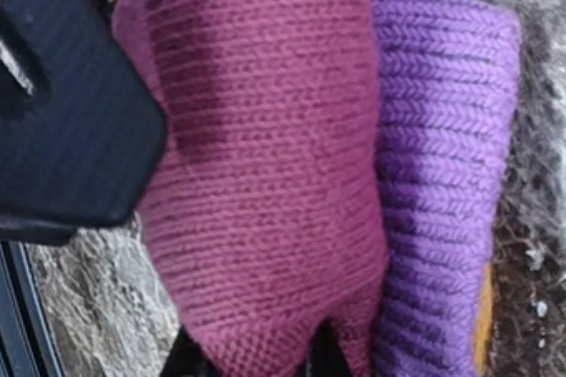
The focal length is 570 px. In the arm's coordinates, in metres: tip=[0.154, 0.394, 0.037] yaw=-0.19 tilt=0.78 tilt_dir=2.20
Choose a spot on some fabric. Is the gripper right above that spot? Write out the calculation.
Fabric: pixel (244, 15)
Where the gripper would land: (344, 295)
Gap right in the picture ~ 0.006 m, after correcting for the viewing angle (in raw pixels, the point is left of the landing spot)
Gap up in the picture ~ 0.046 m
Picture right, in the arm's axes = (cos(yaw), sin(yaw)) = (cos(-0.19), sin(-0.19)) = (0.982, -0.189)
Picture up, in the arm's axes = (-sin(yaw), cos(yaw)) = (0.189, 0.982)
Move = gap right * picture right + gap up * picture up = 0.006 * (0.982, -0.189) + 0.046 * (0.189, 0.982) = (0.015, 0.044) m
New position = tip + move = (0.154, 0.394) + (0.015, 0.044) = (0.169, 0.438) m
Distance to move = sqrt(0.015**2 + 0.044**2) = 0.046 m
Lined up (within 0.02 m)? 0.046 >= 0.02, so no
